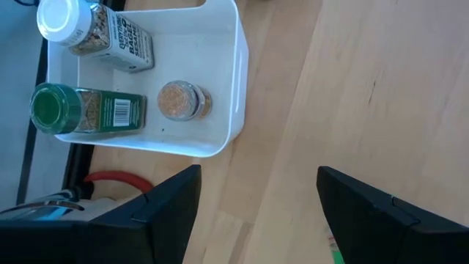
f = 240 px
Q: For someone looking through this camera's viewfinder, is the green-capped spice bottle at 69,109 on their right or left?
A: left
Q: If this photo were rotated 180 degrees, would the white-capped spice bottle at 78,24 end up to the left or right of the small jar at 185,99?
A: right
Q: Reading the image from left to right, which do you come to first, the white-capped spice bottle at 78,24 or the small jar at 185,99?
A: the white-capped spice bottle
Q: When the gripper slides sideways to push the green-capped spice bottle at 69,109, which side of the gripper trails, right or left, from the camera's view?
A: right
